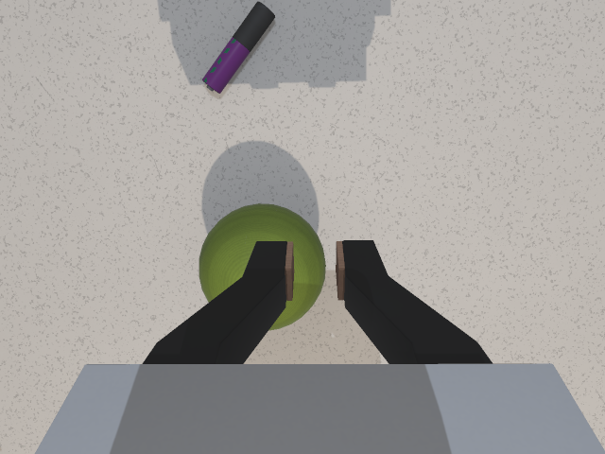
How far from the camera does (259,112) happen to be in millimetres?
226

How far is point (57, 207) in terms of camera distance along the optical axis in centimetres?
23.7

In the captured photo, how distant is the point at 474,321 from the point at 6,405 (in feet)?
0.873

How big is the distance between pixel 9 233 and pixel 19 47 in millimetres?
93

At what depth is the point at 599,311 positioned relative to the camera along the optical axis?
24.5cm

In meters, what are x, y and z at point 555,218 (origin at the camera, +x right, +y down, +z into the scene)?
(0.129, -0.005, 0.235)

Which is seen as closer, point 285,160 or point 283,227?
point 283,227

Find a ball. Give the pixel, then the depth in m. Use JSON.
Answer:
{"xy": [238, 245], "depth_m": 0.186}

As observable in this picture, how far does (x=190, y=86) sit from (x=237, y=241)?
0.088 m

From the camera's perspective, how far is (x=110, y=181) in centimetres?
23.4

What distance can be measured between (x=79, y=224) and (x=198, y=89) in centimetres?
9.4

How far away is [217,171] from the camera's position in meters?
0.232

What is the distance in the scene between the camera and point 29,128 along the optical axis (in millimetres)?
229

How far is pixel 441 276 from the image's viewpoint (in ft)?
0.794

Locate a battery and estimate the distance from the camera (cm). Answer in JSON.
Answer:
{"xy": [238, 47], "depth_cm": 21.0}

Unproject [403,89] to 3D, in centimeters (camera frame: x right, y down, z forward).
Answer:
(4.9, -6.7, 22.3)

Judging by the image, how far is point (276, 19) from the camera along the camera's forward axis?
21.7 centimetres

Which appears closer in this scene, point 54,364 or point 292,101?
point 292,101
